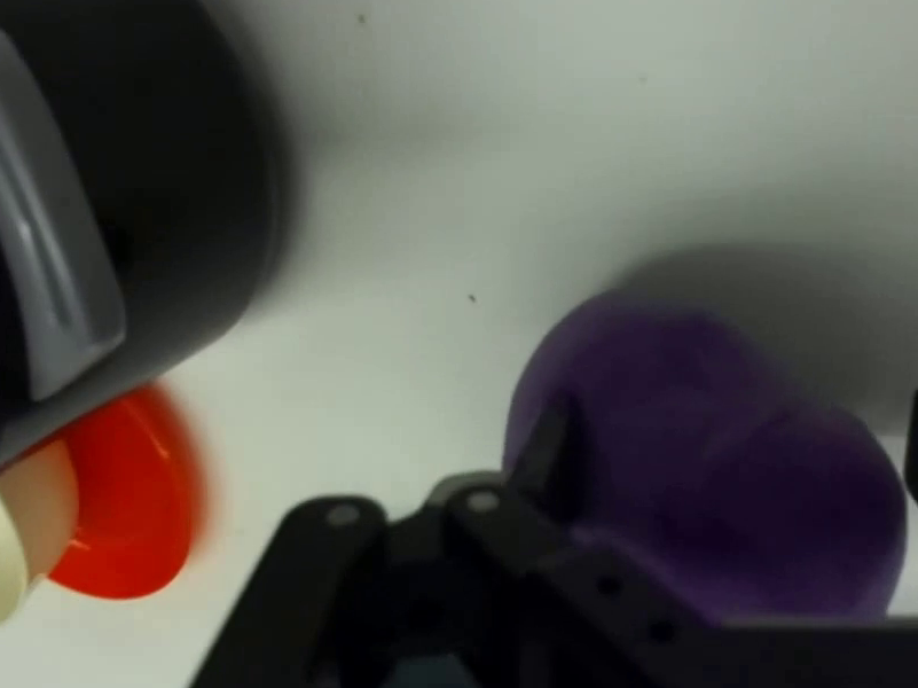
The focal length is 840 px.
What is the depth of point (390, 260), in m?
0.203
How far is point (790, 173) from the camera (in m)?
0.167
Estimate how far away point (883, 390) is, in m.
0.181
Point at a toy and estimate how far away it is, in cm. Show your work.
Location: (689, 451)
Endpoints: (534, 354), (897, 585)
Size in the image = sqrt((897 - 534)^2 + (585 - 354)^2) = 430 px
Physical size: about 7.9 cm
Depth = focal length * physical size / size in the image = 840 * 7.9 / 430 = 15.4 cm
